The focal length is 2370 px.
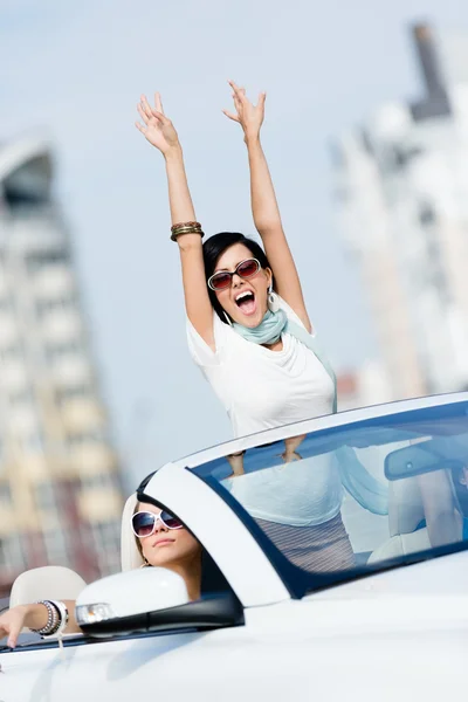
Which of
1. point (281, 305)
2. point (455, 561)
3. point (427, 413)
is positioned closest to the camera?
point (455, 561)

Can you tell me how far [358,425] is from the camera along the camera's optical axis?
5.62m

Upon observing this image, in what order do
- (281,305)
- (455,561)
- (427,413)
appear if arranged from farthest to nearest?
(281,305) > (427,413) > (455,561)

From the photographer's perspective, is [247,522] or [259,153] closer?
[247,522]

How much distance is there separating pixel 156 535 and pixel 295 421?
747 millimetres

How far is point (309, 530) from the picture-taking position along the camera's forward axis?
17.6 ft

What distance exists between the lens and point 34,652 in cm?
582

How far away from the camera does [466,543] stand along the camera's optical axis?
502 centimetres

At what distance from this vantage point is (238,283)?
6722 millimetres

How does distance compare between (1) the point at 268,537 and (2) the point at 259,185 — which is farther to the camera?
(2) the point at 259,185

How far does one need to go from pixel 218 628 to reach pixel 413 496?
2.75 feet

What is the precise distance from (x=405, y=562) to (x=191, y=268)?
194cm

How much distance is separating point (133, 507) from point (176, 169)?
1.09m

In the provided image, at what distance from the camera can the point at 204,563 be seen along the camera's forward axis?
5.18 m

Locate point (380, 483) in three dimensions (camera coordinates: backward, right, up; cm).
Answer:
(-564, 35, -32)

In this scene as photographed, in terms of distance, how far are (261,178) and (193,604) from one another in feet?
8.58

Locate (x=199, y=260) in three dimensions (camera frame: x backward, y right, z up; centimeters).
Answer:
(-673, -10, 26)

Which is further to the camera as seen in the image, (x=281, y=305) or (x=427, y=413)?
(x=281, y=305)

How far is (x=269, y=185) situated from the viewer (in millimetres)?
7252

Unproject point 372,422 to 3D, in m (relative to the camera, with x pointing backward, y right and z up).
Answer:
(-5.66, 0.33, -0.17)

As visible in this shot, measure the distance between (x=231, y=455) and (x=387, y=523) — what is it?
395 mm

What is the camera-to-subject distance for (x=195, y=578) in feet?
17.2

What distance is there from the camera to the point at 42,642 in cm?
589
